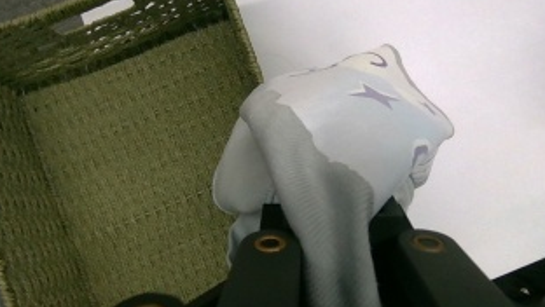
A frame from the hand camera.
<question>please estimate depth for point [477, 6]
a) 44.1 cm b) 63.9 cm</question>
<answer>a</answer>
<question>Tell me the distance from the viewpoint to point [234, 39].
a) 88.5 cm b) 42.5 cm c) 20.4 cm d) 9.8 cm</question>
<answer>b</answer>
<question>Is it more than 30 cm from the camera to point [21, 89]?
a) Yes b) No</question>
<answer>a</answer>
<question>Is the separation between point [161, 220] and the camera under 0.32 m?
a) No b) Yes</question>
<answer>a</answer>
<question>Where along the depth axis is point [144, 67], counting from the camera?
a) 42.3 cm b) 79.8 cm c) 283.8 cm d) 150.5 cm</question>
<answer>a</answer>
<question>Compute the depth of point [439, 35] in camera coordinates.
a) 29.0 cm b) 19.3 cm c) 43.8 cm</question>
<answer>c</answer>
